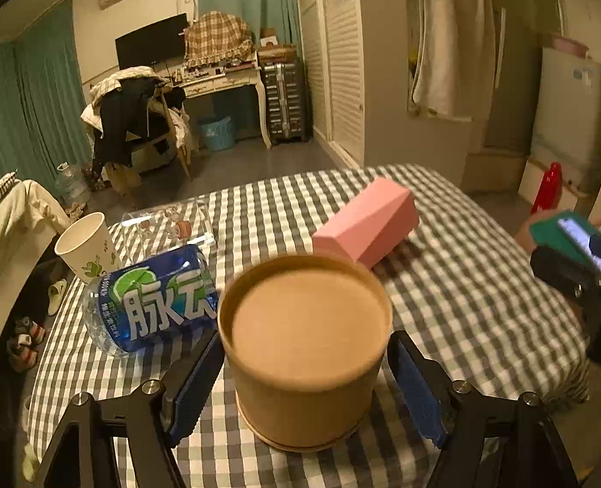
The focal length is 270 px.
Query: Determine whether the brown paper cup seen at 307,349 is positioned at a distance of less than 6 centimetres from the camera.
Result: no
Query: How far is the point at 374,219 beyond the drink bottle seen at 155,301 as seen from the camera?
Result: 5.1 centimetres behind.
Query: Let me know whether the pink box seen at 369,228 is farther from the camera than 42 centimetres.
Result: no
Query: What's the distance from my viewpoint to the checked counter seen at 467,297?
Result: I'd say 19.9 centimetres.
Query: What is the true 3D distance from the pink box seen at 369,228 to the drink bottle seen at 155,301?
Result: They're about 17.4 centimetres apart.
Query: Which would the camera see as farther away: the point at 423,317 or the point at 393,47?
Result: The point at 393,47 is farther.
